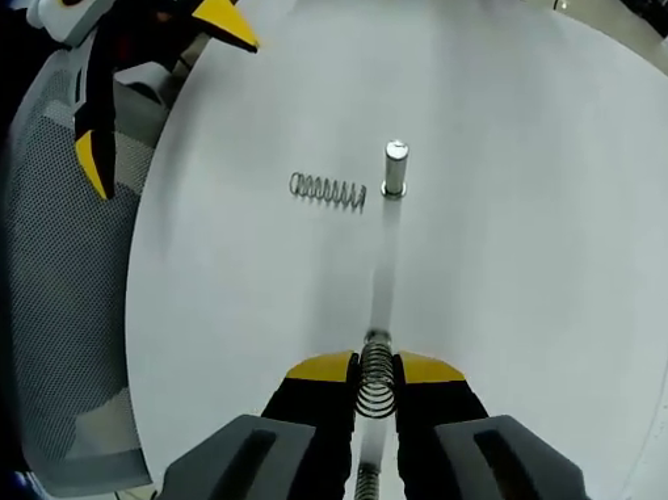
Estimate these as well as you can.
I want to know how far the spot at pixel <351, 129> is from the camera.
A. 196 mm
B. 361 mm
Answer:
A
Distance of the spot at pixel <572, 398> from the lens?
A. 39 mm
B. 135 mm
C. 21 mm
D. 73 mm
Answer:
B
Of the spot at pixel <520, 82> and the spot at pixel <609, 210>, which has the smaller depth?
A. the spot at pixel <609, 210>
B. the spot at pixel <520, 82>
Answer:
A
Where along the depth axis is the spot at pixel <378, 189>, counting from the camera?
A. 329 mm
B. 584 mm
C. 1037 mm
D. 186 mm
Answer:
D
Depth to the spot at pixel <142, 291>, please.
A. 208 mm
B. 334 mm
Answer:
A
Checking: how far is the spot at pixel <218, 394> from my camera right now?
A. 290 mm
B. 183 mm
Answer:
B
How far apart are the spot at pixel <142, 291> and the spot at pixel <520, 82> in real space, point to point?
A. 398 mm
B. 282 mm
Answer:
A
